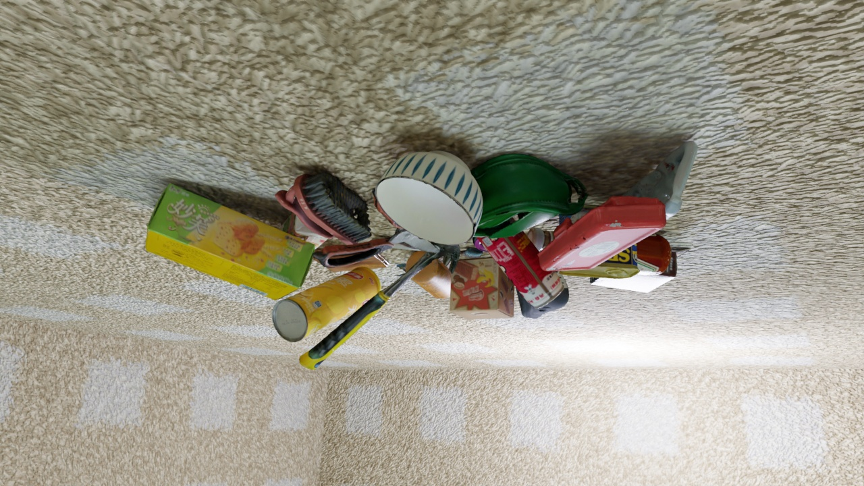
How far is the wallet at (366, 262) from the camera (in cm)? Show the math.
Edges: (327, 268), (389, 264)
Actual span across the line of sight ≈ 11.2 cm
Span in the image = √((389 - 327)² + (268 - 264)²) = 62 px
Focal length ≈ 620 px
Depth = focal length × actual span / span in the image = 620 × 11.2 / 62 = 112.0 cm
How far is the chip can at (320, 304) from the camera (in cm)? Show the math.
Edges: (275, 327), (377, 276)
Actual span across the line of sight ≈ 19.0 cm
Span in the image = √((377 - 275)² + (327 - 276)²) = 114 px
Depth = focal length × actual span / span in the image = 620 × 19.0 / 114 = 103.3 cm
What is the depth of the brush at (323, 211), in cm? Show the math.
Edges: (295, 178), (368, 238)
Actual span across the line of sight ≈ 11.8 cm
Span in the image = √((368 - 295)² + (238 - 178)²) = 94 px
Depth = focal length × actual span / span in the image = 620 × 11.8 / 94 = 77.8 cm
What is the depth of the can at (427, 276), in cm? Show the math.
Edges: (407, 260), (450, 293)
Actual span across the line of sight ≈ 9.7 cm
Span in the image = √((450 - 407)² + (293 - 260)²) = 54 px
Depth = focal length × actual span / span in the image = 620 × 9.7 / 54 = 111.4 cm
